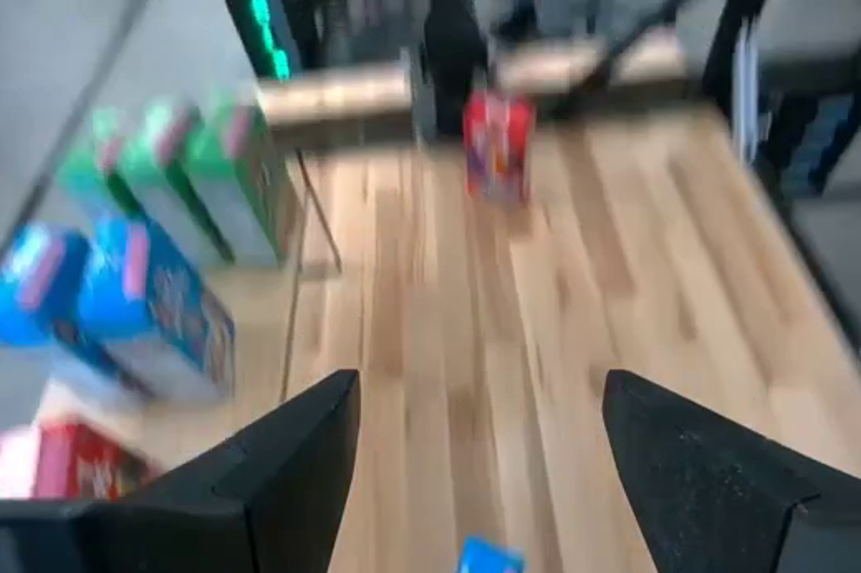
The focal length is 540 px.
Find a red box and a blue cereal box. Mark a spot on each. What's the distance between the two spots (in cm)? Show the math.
Red box: pixel (60, 461), depth: about 25.7 cm
Blue cereal box: pixel (151, 312), depth: about 32.0 cm
Difference across the image: about 7.2 cm
Depth difference = 32.0 - 25.7 = 6.3 cm
Straight-line distance = sqrt(difference across the image^2 + depth difference^2) = sqrt(7.2^2 + 6.3^2) = 9.6 cm
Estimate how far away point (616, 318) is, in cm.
58.2
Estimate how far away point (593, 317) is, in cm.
58.7
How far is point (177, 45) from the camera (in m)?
2.735
